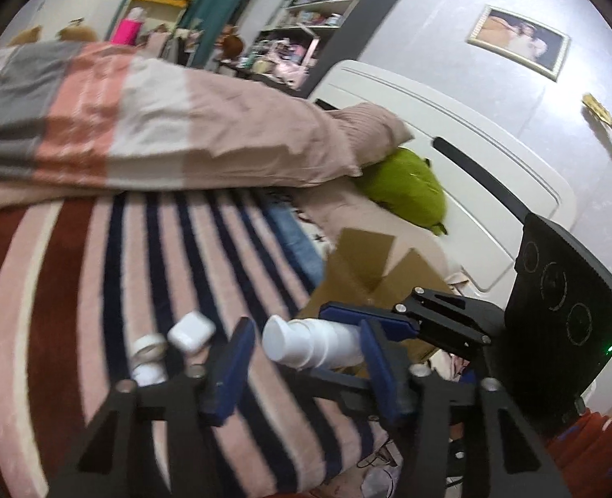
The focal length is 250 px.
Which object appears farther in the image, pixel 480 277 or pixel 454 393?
pixel 480 277

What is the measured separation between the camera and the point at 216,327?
0.309 meters

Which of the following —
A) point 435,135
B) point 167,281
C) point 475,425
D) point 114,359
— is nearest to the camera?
point 475,425

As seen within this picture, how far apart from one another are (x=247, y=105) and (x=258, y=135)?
0.098 meters

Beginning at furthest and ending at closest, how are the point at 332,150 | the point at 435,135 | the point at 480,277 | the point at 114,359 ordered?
the point at 435,135 → the point at 480,277 → the point at 332,150 → the point at 114,359

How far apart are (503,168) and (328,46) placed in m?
1.212

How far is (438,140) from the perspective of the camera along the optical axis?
32.64 inches

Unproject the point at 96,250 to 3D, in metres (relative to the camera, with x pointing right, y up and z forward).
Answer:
(-0.310, 0.000, 0.281)

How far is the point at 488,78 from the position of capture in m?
0.717

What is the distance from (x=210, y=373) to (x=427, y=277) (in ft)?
1.161

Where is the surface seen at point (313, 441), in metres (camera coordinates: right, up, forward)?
(0.009, -0.228, 0.239)

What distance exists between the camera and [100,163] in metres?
0.318

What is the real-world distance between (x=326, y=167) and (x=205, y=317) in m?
0.457

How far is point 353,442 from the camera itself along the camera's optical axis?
260 mm

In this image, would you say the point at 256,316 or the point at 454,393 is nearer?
the point at 454,393

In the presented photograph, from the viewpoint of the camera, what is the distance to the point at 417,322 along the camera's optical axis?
13.9 cm

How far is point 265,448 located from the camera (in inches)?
8.25

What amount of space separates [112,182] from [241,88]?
386 mm

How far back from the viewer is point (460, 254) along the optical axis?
2.463ft

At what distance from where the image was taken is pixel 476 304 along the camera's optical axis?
14.5 cm

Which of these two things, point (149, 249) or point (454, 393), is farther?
point (149, 249)

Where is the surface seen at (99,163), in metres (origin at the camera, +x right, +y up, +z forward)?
(-0.365, 0.154, 0.318)

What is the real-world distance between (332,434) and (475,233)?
0.765 meters
